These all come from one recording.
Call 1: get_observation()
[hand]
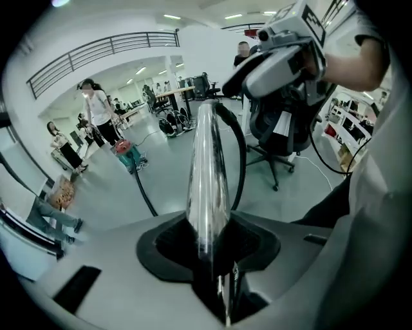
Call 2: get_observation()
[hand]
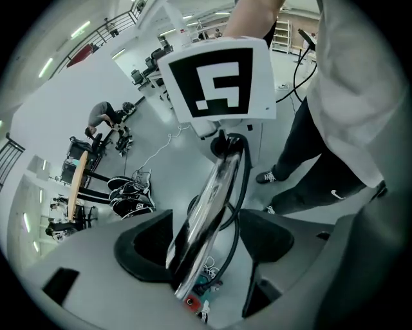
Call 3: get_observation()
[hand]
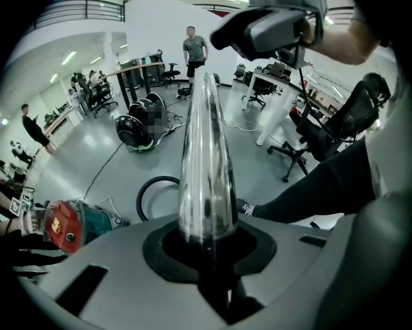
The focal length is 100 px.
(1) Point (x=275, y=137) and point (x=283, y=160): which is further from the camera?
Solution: point (x=275, y=137)
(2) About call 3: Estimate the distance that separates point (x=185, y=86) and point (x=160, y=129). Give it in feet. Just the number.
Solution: 8.1
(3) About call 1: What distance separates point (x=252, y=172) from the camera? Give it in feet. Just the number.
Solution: 3.4
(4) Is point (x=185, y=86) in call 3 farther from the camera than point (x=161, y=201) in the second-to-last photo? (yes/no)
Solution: yes
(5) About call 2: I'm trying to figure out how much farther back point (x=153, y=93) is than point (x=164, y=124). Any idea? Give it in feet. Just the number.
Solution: 3.2
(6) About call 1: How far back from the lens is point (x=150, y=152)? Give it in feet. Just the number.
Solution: 5.3
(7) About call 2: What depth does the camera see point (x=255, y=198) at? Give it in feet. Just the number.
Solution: 2.6
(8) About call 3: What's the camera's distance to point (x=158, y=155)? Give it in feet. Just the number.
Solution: 3.0
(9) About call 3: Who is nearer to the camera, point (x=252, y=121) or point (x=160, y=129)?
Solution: point (x=160, y=129)
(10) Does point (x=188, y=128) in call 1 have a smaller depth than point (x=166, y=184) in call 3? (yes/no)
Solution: no
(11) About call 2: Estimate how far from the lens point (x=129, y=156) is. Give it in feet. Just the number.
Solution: 5.2
